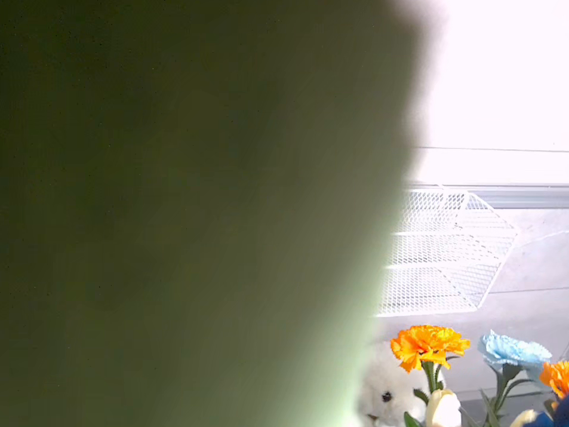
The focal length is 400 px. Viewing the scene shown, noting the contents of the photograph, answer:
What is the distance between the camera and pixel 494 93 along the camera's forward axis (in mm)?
608

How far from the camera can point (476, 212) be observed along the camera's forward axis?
0.669 meters

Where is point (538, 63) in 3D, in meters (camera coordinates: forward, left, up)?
(0.608, -0.341, 0.189)

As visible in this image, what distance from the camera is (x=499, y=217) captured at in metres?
0.688

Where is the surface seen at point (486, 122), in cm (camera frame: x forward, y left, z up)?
(62.6, -28.6, 12.0)

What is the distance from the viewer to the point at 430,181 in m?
0.643

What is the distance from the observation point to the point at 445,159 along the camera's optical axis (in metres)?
0.633

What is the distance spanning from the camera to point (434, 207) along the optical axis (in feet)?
2.077

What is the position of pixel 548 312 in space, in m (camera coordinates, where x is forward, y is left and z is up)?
(0.856, -0.518, -0.188)

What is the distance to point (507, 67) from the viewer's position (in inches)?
23.49

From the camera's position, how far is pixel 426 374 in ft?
1.449

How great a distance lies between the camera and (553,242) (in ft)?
2.538
